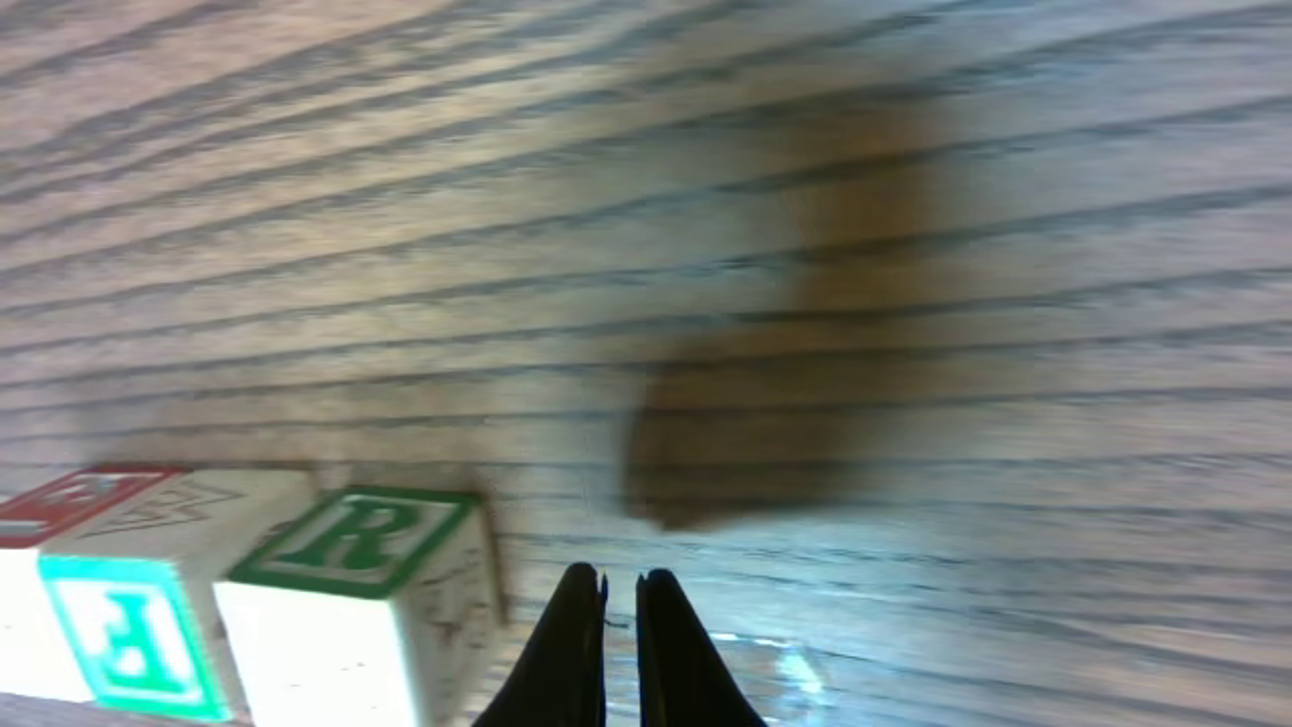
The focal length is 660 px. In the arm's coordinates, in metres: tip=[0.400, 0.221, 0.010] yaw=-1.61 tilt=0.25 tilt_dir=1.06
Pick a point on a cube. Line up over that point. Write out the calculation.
Cube: pixel (360, 596)
Where the gripper would land: (660, 541)
Gap right in the picture: about -0.039 m
Gap up in the picture: about 0.000 m
Picture right, in the arm's axes = (cos(yaw), sin(yaw)) = (cos(-1.61), sin(-1.61)) = (-0.039, -0.999)
Picture up, in the arm's axes = (-sin(yaw), cos(yaw)) = (0.999, -0.039)
Move = gap right * picture right + gap up * picture up = -0.039 * (-0.039, -0.999) + 0.000 * (0.999, -0.039) = (0.002, 0.039) m
Target = tip + move = (0.400, 0.221) + (0.002, 0.039) = (0.402, 0.260) m
Length of the move = sqrt(0.002^2 + 0.039^2) = 0.039 m
Lined up already (within 0.02 m)? 0.039 >= 0.02, so no
